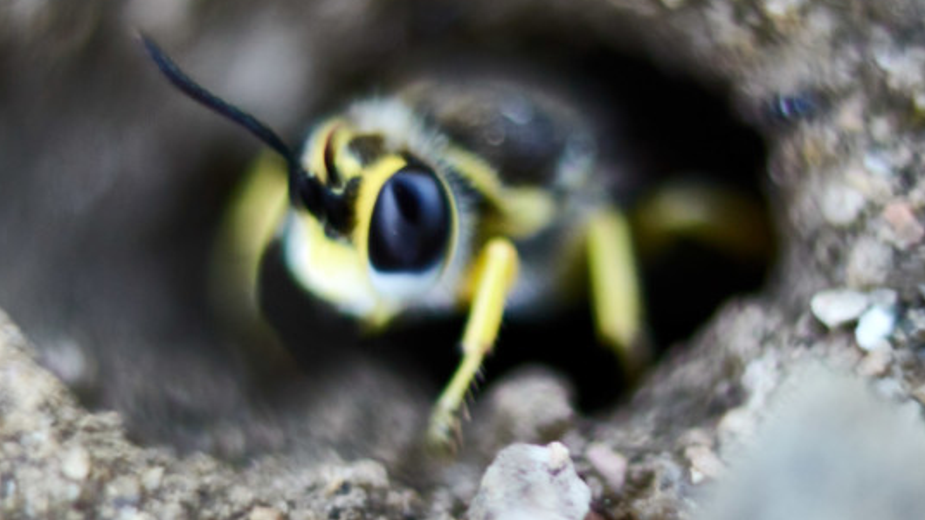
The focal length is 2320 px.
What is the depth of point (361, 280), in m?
0.045
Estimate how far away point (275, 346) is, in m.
0.048
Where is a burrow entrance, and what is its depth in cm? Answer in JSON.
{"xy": [156, 199], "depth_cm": 4.7}
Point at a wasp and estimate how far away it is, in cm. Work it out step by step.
Position in the image: (461, 218)
Edge pixels: (239, 192), (767, 254)
Span in the image = √((767 - 239)² + (254 - 192)²) = 532 px
Real span ≈ 1.1 cm
Depth = focal length × real span / span in the image = 2320 × 1.1 / 532 = 4.8 cm
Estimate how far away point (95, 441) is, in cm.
3.5
